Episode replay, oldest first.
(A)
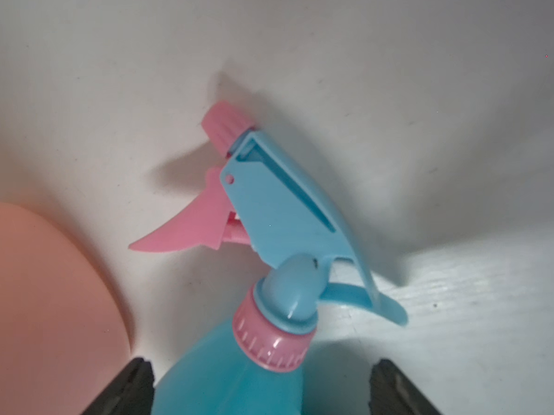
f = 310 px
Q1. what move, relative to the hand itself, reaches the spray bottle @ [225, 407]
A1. Left by 1.1 centimetres, down by 1.9 centimetres, forward by 0.3 centimetres.

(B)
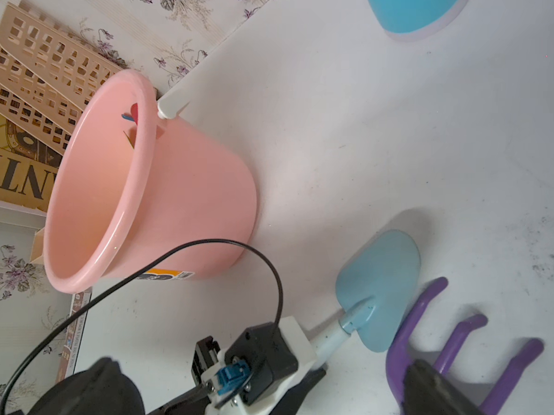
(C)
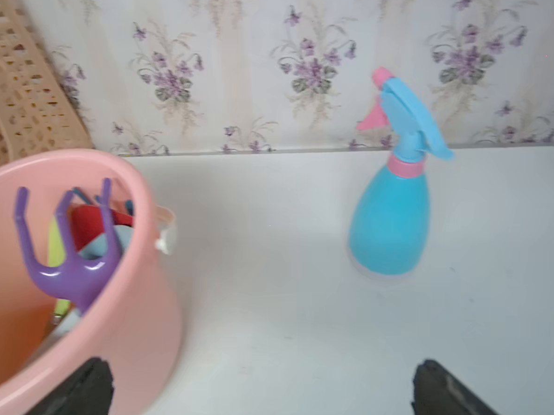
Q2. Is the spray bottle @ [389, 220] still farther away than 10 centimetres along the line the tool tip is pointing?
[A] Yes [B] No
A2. [A]

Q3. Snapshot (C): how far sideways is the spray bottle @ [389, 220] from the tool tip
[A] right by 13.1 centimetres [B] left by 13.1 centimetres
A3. [A]

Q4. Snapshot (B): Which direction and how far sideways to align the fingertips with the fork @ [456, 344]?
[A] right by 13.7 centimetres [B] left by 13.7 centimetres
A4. [A]

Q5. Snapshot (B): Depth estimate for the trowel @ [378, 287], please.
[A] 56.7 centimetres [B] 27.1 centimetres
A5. [B]

